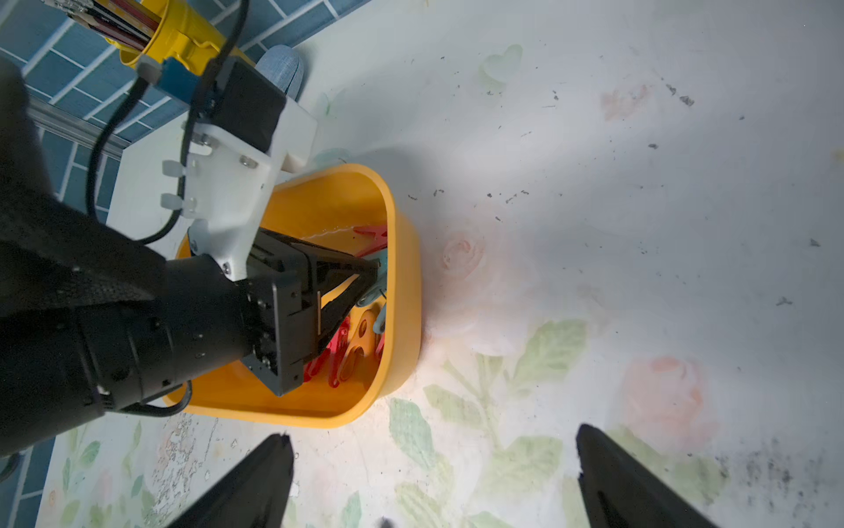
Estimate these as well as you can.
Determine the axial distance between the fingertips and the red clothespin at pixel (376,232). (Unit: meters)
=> 0.184
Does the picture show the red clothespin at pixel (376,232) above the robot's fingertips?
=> Yep
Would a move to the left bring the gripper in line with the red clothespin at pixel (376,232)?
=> Yep
